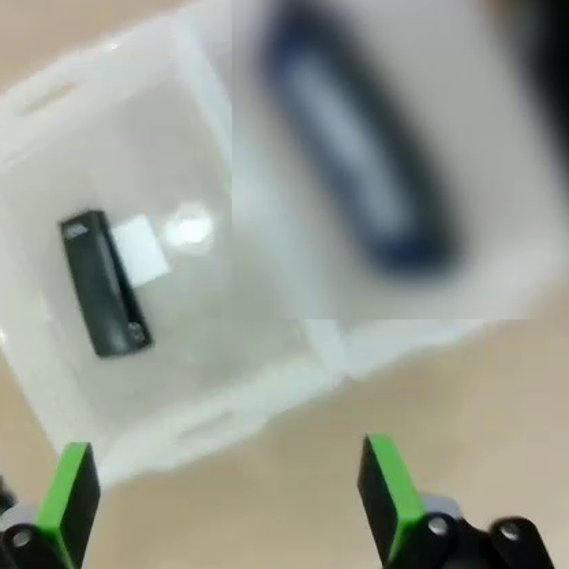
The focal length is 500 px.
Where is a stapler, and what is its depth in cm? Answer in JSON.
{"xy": [105, 300], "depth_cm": 35.8}
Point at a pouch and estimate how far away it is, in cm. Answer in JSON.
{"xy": [363, 149], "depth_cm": 37.4}
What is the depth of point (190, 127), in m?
0.376
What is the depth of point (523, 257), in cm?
37.5
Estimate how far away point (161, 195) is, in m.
0.388
